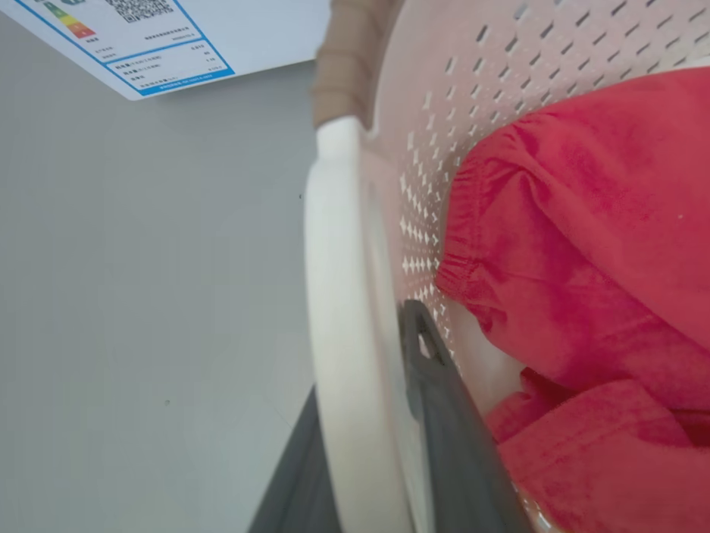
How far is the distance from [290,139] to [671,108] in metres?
0.179

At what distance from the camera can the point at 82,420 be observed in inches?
10.36

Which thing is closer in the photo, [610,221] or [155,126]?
[610,221]

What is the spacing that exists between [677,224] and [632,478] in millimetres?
92

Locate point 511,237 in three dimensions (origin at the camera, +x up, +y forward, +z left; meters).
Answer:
(0.012, 0.144, -0.062)

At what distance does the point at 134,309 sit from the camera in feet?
0.821

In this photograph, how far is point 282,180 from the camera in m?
0.219

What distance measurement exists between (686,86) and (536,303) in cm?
10.1

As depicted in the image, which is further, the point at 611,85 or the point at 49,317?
the point at 49,317

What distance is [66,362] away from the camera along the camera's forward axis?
264 mm

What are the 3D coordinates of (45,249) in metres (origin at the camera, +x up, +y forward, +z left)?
(0.011, 0.262, 0.206)

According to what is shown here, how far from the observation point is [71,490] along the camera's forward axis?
0.876 ft

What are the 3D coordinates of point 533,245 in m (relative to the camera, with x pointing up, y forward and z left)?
(0.008, 0.141, -0.070)

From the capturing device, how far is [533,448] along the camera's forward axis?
135 mm

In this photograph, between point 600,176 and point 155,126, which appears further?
point 155,126

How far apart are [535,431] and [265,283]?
0.160 m

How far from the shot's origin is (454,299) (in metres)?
0.158

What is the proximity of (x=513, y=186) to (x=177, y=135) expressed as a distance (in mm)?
198

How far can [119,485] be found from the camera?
258 millimetres

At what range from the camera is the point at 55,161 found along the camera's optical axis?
0.250 m

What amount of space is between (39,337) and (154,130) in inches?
6.47
